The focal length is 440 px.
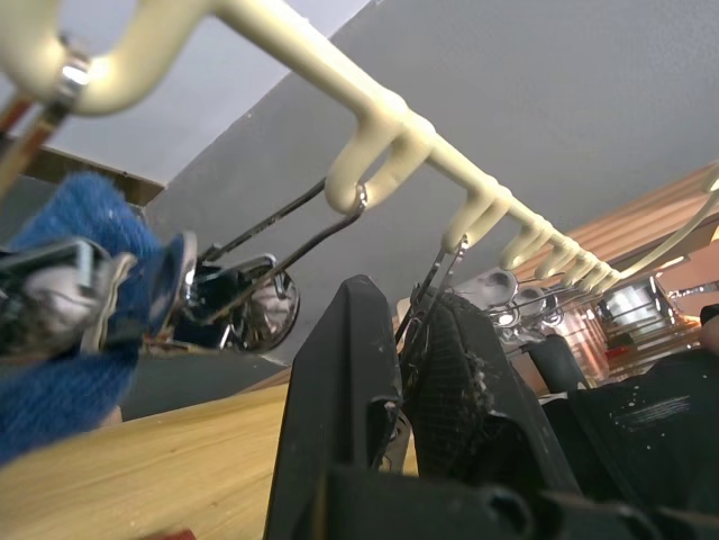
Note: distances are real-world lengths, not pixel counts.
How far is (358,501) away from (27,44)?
93 mm

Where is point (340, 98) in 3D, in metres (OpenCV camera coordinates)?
(-0.004, -0.035, 0.090)

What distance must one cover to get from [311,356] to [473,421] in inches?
1.03

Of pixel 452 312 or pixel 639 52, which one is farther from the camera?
pixel 639 52

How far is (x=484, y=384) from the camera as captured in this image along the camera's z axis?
0.065m

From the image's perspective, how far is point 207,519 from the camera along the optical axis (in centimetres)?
32.4

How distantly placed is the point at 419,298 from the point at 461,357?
21 mm

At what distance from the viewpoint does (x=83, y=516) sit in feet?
0.883

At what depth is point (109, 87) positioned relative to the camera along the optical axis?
0.265 feet

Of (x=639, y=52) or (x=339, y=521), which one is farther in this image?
(x=639, y=52)

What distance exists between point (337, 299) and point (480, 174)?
0.202ft

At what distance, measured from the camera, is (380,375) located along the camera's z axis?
0.064 metres

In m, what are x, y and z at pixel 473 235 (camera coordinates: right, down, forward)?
(0.034, -0.011, 0.131)

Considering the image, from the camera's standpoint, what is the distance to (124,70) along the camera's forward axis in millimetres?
81

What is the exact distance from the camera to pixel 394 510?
0.151 ft

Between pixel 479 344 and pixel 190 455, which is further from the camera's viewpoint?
pixel 190 455

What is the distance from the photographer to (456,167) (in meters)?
0.114
